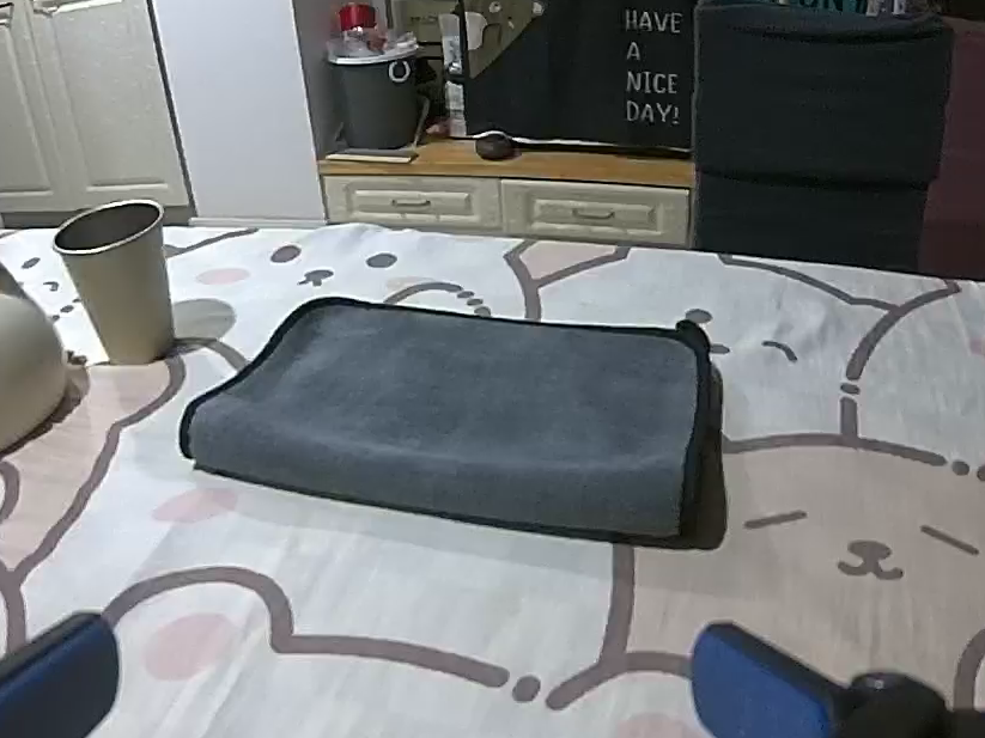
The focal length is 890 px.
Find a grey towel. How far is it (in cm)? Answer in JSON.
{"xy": [549, 427], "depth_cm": 50.5}
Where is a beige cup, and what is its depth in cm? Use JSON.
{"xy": [131, 330], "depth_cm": 62.0}
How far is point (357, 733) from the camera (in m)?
0.372
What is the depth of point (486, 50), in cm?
213.4
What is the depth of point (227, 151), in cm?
241.9
